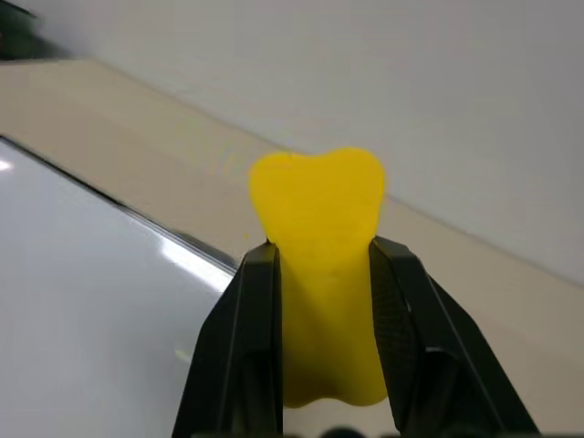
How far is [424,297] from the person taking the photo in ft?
0.223

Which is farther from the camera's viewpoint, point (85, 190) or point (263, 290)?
point (85, 190)

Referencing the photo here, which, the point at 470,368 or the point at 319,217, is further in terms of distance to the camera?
the point at 319,217

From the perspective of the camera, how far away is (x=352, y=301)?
0.302 feet

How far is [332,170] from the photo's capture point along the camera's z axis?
0.324 ft

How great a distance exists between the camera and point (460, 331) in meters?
0.064

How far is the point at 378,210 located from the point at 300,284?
29mm

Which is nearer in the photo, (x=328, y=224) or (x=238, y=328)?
(x=238, y=328)

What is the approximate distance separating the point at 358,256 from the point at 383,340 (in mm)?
22

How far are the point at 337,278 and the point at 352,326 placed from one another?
0.041ft

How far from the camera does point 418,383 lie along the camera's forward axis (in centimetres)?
6.5

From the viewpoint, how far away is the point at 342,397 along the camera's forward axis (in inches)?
3.58

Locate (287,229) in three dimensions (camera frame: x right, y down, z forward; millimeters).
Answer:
(0, 3, 95)

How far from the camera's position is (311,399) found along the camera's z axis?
91mm

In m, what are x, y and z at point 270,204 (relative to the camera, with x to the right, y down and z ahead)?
(-0.005, -0.004, 0.097)

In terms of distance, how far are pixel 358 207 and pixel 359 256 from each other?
13mm

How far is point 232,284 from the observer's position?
0.251 feet

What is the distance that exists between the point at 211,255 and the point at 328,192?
16.3 centimetres

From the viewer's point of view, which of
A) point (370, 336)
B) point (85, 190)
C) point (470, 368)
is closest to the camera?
point (470, 368)

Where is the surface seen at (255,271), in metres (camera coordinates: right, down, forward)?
(-0.007, 0.011, 0.077)

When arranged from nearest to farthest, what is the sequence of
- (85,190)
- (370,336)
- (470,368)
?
(470,368) < (370,336) < (85,190)

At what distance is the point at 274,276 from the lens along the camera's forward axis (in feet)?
0.254

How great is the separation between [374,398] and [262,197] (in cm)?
6.0
